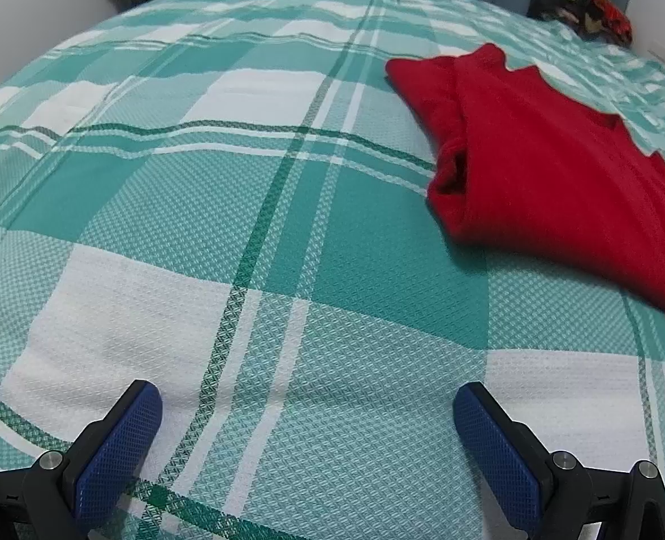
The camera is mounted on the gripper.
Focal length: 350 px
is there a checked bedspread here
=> yes
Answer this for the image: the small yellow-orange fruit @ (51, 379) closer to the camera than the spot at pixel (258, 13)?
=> There isn't a small yellow-orange fruit in this view.
